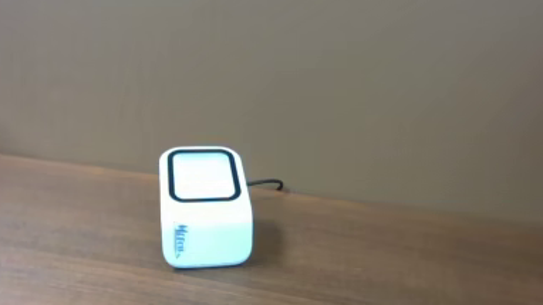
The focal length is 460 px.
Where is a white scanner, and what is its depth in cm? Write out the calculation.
Pixel: (206, 207)
Opposite edges: (160, 208), (250, 205)
Size in the image = √((250 - 160)² + (208 - 205)²) = 90 px
Actual size ≈ 8.7 cm
Distance = focal length · actual size / size in the image = 460 · 8.7 / 90 = 44.5 cm
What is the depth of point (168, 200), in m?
0.449
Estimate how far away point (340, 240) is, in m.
0.526
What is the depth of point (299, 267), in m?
0.472
